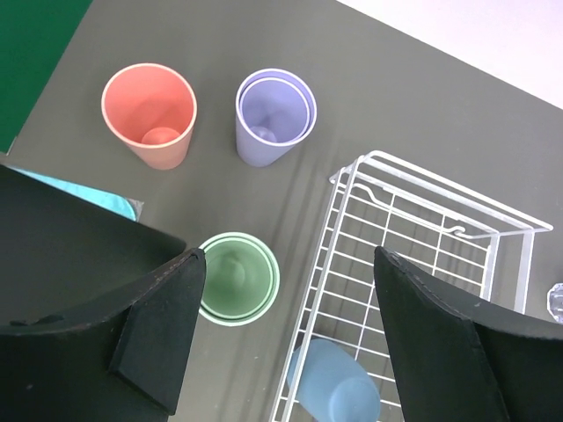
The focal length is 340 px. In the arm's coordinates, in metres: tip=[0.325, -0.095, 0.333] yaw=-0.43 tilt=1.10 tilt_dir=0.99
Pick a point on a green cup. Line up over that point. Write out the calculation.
Green cup: pixel (241, 287)
Spot straight below the gripper: (223, 274)
Offset right in the picture ≈ 0.023 m
Offset up in the picture ≈ -0.017 m
Picture right, in the arm's axes = (cos(yaw), sin(yaw)) = (cos(-0.43), sin(-0.43)) = (0.909, -0.417)
Picture up, in the arm's axes = (-sin(yaw), cos(yaw)) = (0.417, 0.909)
Move = offset right × picture right + offset up × picture up = 0.023 × (0.909, -0.417) + (-0.017) × (0.417, 0.909) = (0.014, -0.025) m
New position = tip + move = (0.325, -0.095) + (0.014, -0.025) = (0.339, -0.120) m
Length of the move = √(0.014² + (-0.025)²) = 0.029 m
Lined up already (within 0.02 m)? 0.029 ≥ 0.02, so no
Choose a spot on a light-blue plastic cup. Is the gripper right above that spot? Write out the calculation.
Light-blue plastic cup: pixel (337, 391)
Spot straight below the gripper: (223, 274)
Offset right in the picture ≈ 0.091 m
Offset up in the picture ≈ -0.108 m
Picture right, in the arm's axes = (cos(yaw), sin(yaw)) = (cos(-0.43), sin(-0.43)) = (0.909, -0.417)
Picture up, in the arm's axes = (-sin(yaw), cos(yaw)) = (0.417, 0.909)
Move = offset right × picture right + offset up × picture up = 0.091 × (0.909, -0.417) + (-0.108) × (0.417, 0.909) = (0.038, -0.136) m
New position = tip + move = (0.325, -0.095) + (0.038, -0.136) = (0.363, -0.231) m
Length of the move = √(0.038² + (-0.136)²) = 0.141 m
Lined up (within 0.02 m)? 0.141 ≥ 0.02, so no
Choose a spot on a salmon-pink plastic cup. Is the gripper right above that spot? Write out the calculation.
Salmon-pink plastic cup: pixel (149, 105)
Spot straight below the gripper: (223, 274)
Offset right in the picture ≈ -0.098 m
Offset up in the picture ≈ 0.192 m
Picture right, in the arm's axes = (cos(yaw), sin(yaw)) = (cos(-0.43), sin(-0.43)) = (0.909, -0.417)
Picture up, in the arm's axes = (-sin(yaw), cos(yaw)) = (0.417, 0.909)
Move = offset right × picture right + offset up × picture up = -0.098 × (0.909, -0.417) + 0.192 × (0.417, 0.909) = (-0.009, 0.215) m
New position = tip + move = (0.325, -0.095) + (-0.009, 0.215) = (0.316, 0.120) m
Length of the move = √((-0.009)² + 0.215²) = 0.215 m
Lined up (within 0.02 m)? 0.215 ≥ 0.02, so no
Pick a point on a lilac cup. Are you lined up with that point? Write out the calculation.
Lilac cup: pixel (276, 105)
Spot straight below the gripper: (223, 274)
Offset right in the picture ≈ 0.050 m
Offset up in the picture ≈ 0.199 m
Picture right, in the arm's axes = (cos(yaw), sin(yaw)) = (cos(-0.43), sin(-0.43)) = (0.909, -0.417)
Picture up, in the arm's axes = (-sin(yaw), cos(yaw)) = (0.417, 0.909)
Move = offset right × picture right + offset up × picture up = 0.050 × (0.909, -0.417) + 0.199 × (0.417, 0.909) = (0.128, 0.160) m
New position = tip + move = (0.325, -0.095) + (0.128, 0.160) = (0.453, 0.065) m
Length of the move = √(0.128² + 0.160²) = 0.205 m
Lined up (within 0.02 m)? 0.205 ≥ 0.02, so no
